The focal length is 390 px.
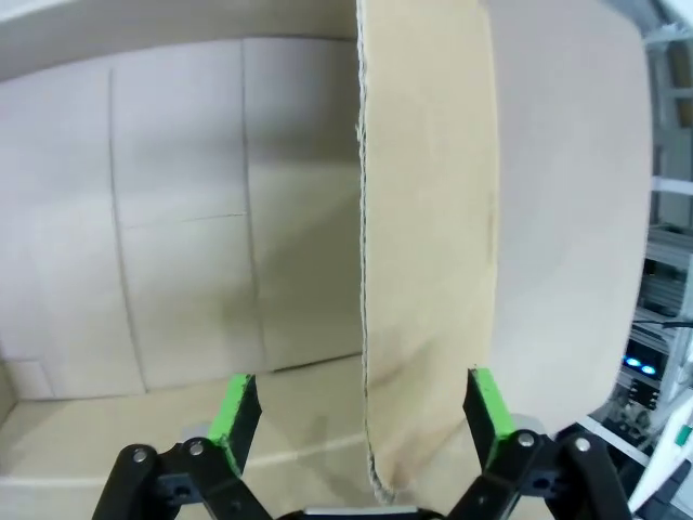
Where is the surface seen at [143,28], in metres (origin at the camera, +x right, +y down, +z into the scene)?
(-0.125, -0.146, 0.185)

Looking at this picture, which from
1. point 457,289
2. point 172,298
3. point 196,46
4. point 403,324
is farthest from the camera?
point 172,298

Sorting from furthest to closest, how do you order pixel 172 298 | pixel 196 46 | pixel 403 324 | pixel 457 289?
pixel 172 298, pixel 196 46, pixel 457 289, pixel 403 324

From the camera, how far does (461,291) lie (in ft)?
0.61

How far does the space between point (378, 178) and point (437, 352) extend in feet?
0.30

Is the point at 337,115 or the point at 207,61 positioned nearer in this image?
the point at 207,61

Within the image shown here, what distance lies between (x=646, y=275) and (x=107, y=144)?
78.73 inches

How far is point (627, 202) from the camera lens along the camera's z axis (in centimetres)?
41.4

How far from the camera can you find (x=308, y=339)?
0.29 meters

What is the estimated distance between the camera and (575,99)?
0.34 m

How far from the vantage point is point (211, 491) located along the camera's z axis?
80 millimetres

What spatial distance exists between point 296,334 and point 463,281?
0.15 meters

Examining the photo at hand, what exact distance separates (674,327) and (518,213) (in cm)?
123.2

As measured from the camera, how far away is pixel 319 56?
0.25 meters

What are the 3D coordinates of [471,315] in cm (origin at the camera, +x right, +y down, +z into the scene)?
(6.6, 2.5, 20.1)

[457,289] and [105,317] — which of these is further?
[105,317]

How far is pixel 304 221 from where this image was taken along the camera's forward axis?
27.4 centimetres

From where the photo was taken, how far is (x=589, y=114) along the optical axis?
356 mm

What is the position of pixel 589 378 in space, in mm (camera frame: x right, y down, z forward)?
(347, 159, 474)

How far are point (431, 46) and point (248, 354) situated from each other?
24.0cm

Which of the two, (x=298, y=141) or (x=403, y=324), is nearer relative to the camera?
(x=403, y=324)

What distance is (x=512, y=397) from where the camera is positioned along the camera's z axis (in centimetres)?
41.3

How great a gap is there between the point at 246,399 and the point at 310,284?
16.5cm
